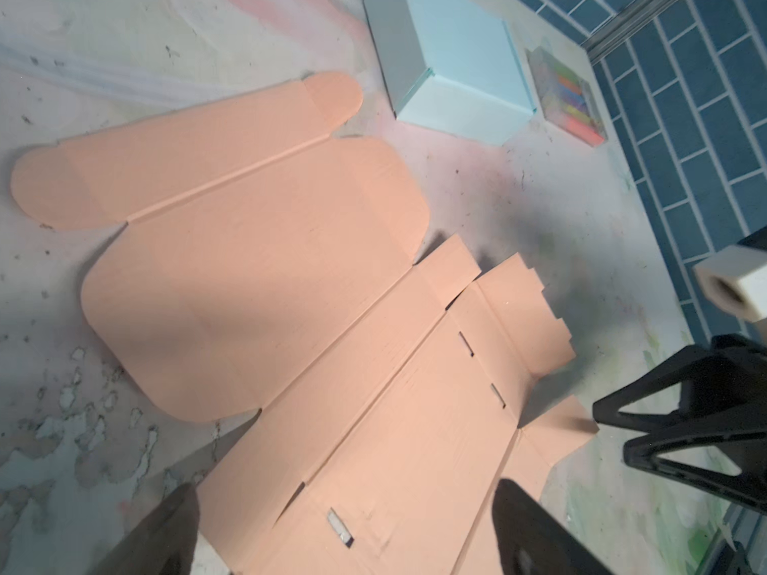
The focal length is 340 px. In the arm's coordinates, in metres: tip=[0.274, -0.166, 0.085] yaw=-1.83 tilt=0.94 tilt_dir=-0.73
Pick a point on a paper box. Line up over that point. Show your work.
Paper box: pixel (257, 296)
Going straight down, the gripper lands at: (250, 471)
Error right in the image ≈ -0.003 m
Error up in the image ≈ 0.079 m
Image right, in the arm's axes = (cos(yaw), sin(yaw)) = (cos(-1.83), sin(-1.83)) = (-0.256, -0.967)
Image up, in the arm's axes = (-sin(yaw), cos(yaw)) = (0.967, -0.256)
Move = error right · image right + error up · image up = -0.003 · (-0.256, -0.967) + 0.079 · (0.967, -0.256) = (0.077, -0.017) m
New position = tip + move = (0.274, -0.166) + (0.077, -0.017) = (0.351, -0.183) m
Distance to move = √(0.077² + (-0.017)²) = 0.079 m
Lined up before the move (within 0.02 m)? 0.079 ≥ 0.02, so no
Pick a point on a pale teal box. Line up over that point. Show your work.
Pale teal box: pixel (455, 79)
Going straight down, the gripper lands at: (250, 471)
Error right in the image ≈ 0.123 m
Error up in the image ≈ 0.252 m
Image right, in the arm's axes = (cos(yaw), sin(yaw)) = (cos(-1.83), sin(-1.83)) = (-0.256, -0.967)
Image up, in the arm's axes = (-sin(yaw), cos(yaw)) = (0.967, -0.256)
Move = error right · image right + error up · image up = 0.123 · (-0.256, -0.967) + 0.252 · (0.967, -0.256) = (0.212, -0.183) m
New position = tip + move = (0.274, -0.166) + (0.212, -0.183) = (0.486, -0.349) m
Distance to move = √(0.212² + (-0.183)²) = 0.280 m
Lined up before the move (within 0.02 m)? 0.280 ≥ 0.02, so no
